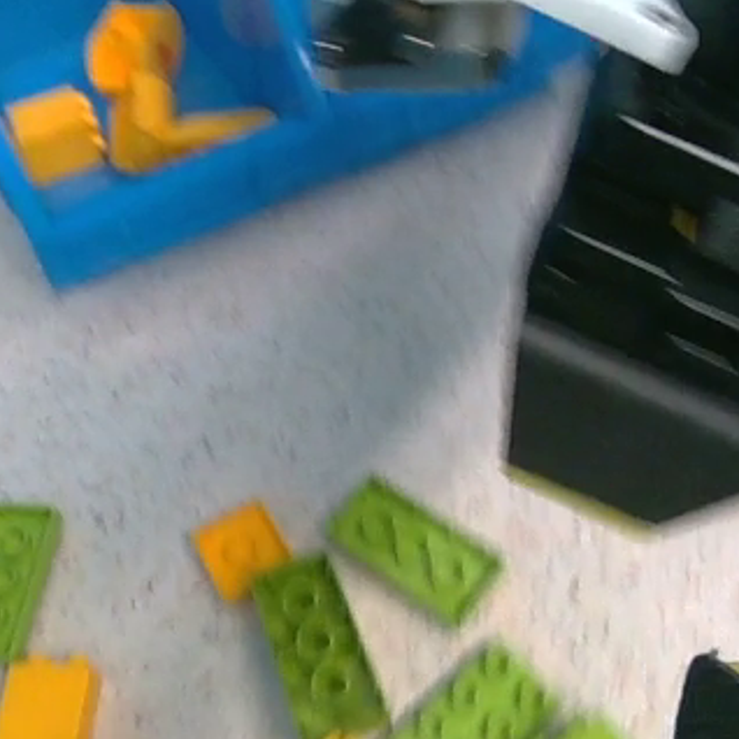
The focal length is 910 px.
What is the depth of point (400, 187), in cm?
47.3
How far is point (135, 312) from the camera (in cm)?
44.4
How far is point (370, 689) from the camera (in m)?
0.306
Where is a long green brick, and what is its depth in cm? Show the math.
Pixel: (319, 647)
Edges: (287, 563), (347, 734)
Size in pixels = sqrt((347 - 287)**2 + (734 - 563)**2) = 181 px
True size ~ 6.4 cm
Depth = focal length * true size / size in pixels = 910 * 6.4 / 181 = 32.2 cm
